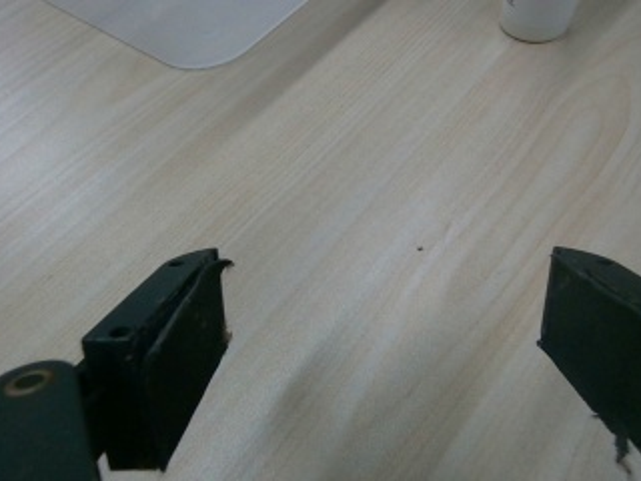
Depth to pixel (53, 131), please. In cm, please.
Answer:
~20.1 centimetres
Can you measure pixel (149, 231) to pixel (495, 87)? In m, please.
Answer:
~0.150 metres
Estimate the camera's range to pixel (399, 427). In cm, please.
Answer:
~12.2 centimetres
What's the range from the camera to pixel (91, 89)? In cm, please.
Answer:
~21.1 centimetres
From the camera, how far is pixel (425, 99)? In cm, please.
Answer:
~17.9 centimetres
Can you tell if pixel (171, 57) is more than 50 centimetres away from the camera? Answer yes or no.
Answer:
No
